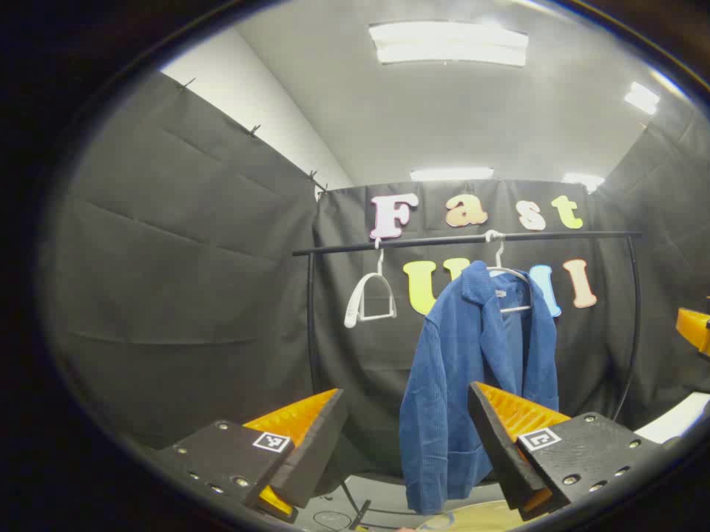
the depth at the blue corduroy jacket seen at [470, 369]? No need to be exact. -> 33 centimetres
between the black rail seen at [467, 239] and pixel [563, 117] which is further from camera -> Pixel [563, 117]
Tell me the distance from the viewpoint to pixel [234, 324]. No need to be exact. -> 85 centimetres
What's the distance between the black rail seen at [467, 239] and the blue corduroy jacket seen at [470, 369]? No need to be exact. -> 31 centimetres
